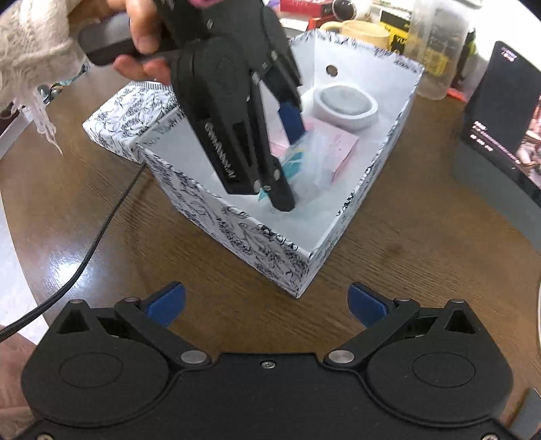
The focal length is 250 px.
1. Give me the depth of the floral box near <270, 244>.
The z-distance from the camera to the floral box near <270, 244> is 13.6 cm.
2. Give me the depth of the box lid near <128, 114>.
The z-distance from the camera to the box lid near <128, 114> is 29.5 cm.
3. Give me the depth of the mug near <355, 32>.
The z-distance from the camera to the mug near <355, 32> is 32.6 cm.
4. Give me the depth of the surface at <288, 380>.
The z-distance from the camera to the surface at <288, 380> is 4.8 cm.
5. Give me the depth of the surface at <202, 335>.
The z-distance from the camera to the surface at <202, 335> is 19.6 cm.
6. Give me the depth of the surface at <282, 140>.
The z-distance from the camera to the surface at <282, 140> is 27.4 cm.
